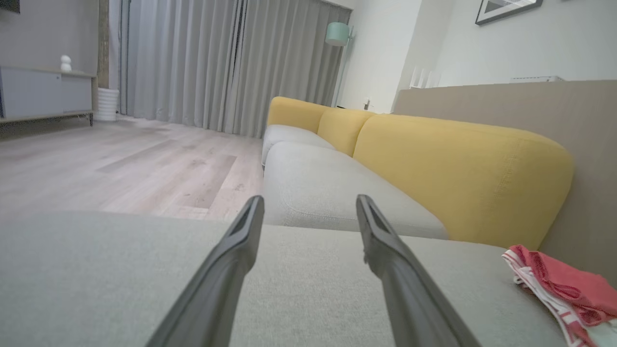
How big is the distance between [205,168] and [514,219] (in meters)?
1.80

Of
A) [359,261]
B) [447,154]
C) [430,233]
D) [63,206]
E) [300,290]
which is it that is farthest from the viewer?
[63,206]

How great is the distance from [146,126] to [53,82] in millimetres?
1064

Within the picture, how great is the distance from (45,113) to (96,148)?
20.16 inches

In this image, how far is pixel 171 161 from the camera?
71.07 inches

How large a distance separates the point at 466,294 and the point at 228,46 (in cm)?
379.1

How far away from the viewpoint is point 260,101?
3.52 metres

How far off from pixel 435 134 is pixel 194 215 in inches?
45.06

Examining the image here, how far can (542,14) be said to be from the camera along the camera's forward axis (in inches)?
42.80

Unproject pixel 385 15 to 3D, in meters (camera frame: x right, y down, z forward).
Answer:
(0.753, -1.632, 2.230)

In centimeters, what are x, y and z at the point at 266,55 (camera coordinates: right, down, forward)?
(-58.8, -183.5, 333.5)

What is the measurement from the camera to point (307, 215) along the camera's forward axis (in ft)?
2.05

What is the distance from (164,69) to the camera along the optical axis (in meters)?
3.17

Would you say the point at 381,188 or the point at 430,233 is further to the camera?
the point at 381,188

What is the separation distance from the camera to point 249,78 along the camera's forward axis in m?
3.40

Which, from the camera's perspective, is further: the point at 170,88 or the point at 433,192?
the point at 170,88

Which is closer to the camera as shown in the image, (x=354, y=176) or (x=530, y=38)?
(x=354, y=176)

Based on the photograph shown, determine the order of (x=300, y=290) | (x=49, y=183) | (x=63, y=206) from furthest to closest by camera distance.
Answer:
(x=49, y=183) → (x=63, y=206) → (x=300, y=290)

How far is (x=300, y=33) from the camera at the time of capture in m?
3.32

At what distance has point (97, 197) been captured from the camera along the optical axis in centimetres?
109.1

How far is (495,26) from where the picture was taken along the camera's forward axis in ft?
4.44

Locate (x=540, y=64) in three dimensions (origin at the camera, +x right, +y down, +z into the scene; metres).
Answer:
(1.132, -0.582, 1.082)

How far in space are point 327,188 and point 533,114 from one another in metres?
0.86
